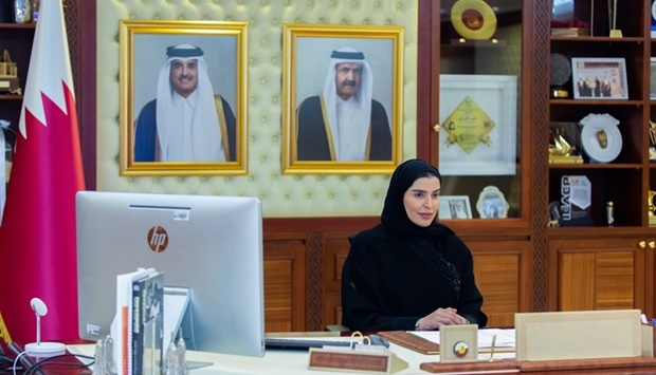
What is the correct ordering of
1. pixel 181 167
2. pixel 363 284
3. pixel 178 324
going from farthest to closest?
pixel 181 167
pixel 363 284
pixel 178 324

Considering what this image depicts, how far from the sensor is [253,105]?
475 cm

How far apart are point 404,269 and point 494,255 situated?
4.16 feet

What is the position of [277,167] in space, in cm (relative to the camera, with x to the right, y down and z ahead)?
(-23, -9, 480)

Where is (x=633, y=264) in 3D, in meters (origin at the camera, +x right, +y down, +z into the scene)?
(1.49, 0.38, 5.22)

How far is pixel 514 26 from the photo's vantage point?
5.06 meters

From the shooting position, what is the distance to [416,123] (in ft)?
16.3

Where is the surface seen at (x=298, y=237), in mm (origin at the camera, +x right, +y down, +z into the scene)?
(-131, 224, 4820)

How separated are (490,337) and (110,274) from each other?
3.55 ft

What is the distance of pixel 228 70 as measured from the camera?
473 cm

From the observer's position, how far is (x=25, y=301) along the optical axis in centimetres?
410

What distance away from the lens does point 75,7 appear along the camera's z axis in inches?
177

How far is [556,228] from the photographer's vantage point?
5.12 meters

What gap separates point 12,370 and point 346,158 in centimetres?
246

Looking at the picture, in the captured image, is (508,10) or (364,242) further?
(508,10)

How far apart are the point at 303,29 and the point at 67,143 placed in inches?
47.0

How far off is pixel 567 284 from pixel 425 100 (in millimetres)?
1134

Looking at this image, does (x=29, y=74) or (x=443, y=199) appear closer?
(x=29, y=74)

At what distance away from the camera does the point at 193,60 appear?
4699 mm

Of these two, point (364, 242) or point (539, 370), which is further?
point (364, 242)

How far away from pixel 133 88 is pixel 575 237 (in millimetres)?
2197

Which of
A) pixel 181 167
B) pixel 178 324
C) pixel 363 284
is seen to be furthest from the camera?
pixel 181 167

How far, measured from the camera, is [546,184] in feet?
16.7
